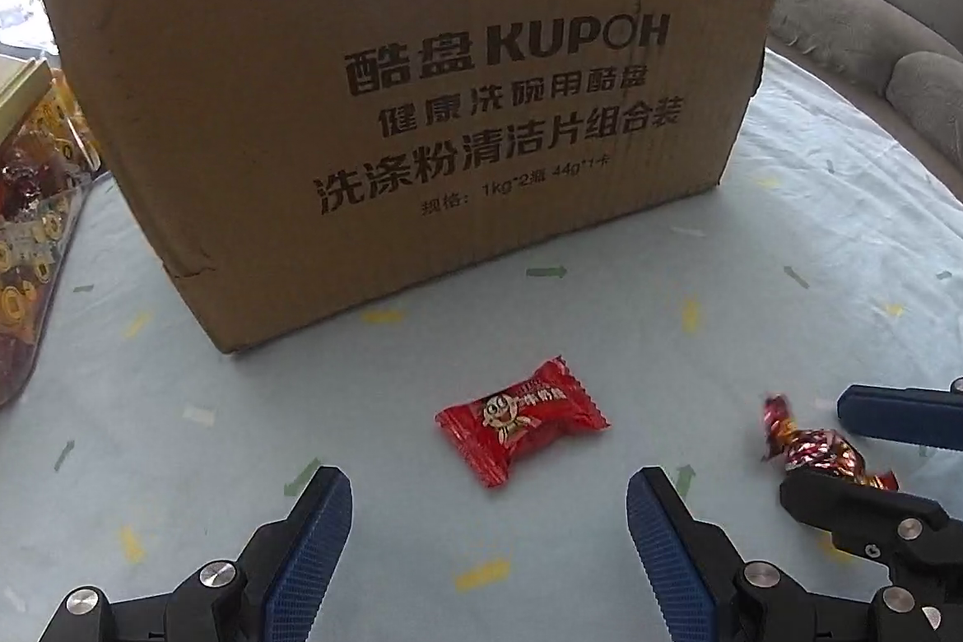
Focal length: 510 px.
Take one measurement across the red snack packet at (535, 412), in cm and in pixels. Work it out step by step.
True size ≈ 4.2 cm
Edge pixels: (462, 453), (583, 387)
Size in the image = √((583 - 462)² + (453 - 387)²) = 138 px
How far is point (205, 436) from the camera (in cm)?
15.0
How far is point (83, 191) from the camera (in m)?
0.24
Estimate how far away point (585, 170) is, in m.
0.17
